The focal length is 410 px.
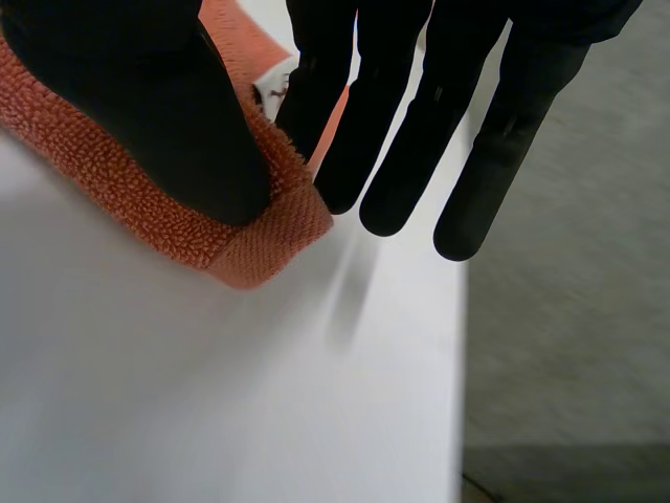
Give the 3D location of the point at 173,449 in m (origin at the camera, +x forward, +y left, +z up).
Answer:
(0.112, 0.043, -0.055)

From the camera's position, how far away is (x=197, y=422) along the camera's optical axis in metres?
0.12

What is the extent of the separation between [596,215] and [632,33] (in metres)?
0.26

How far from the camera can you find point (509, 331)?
33.26 inches

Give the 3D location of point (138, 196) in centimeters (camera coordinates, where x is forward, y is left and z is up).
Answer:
(12.4, 5.8, 1.6)

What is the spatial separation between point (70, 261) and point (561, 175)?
0.68 meters

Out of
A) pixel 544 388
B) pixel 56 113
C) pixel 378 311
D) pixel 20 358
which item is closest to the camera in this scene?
pixel 20 358

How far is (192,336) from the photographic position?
13.2 centimetres

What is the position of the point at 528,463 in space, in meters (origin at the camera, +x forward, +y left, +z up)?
(1.109, -0.534, -0.585)

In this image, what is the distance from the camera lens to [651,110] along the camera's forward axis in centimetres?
54.7

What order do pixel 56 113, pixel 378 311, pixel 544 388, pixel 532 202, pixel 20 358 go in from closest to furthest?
pixel 20 358, pixel 56 113, pixel 378 311, pixel 532 202, pixel 544 388

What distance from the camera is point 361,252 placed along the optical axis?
216mm

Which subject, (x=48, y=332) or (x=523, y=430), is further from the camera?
(x=523, y=430)

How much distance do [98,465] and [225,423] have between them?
0.116ft

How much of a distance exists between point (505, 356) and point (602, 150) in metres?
0.48

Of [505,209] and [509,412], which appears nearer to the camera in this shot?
[505,209]

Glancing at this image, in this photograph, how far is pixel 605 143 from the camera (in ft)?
1.92

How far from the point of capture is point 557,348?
83.6 cm

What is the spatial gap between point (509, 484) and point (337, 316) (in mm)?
1319

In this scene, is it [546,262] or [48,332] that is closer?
[48,332]

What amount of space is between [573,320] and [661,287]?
0.15 m

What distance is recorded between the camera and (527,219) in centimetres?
68.9

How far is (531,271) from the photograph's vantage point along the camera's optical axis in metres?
0.75
